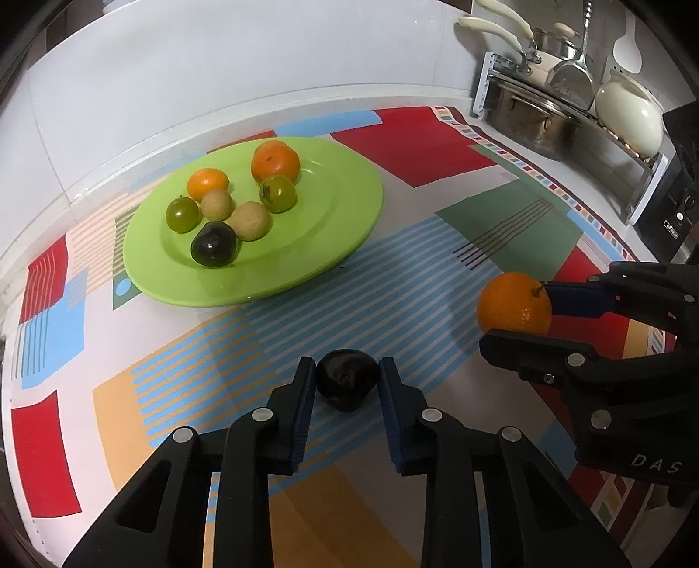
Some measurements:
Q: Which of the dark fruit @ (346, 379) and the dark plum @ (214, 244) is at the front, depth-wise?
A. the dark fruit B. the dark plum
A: A.
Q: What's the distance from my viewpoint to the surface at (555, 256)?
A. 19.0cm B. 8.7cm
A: A.
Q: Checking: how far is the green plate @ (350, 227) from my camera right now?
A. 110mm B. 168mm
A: B.
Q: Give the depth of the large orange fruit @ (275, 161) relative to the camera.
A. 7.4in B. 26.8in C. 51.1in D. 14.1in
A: A.
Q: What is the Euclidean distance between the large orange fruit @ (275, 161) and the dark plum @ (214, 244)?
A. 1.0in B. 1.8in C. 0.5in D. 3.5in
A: D.
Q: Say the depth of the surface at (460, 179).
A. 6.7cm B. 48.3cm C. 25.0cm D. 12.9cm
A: C.
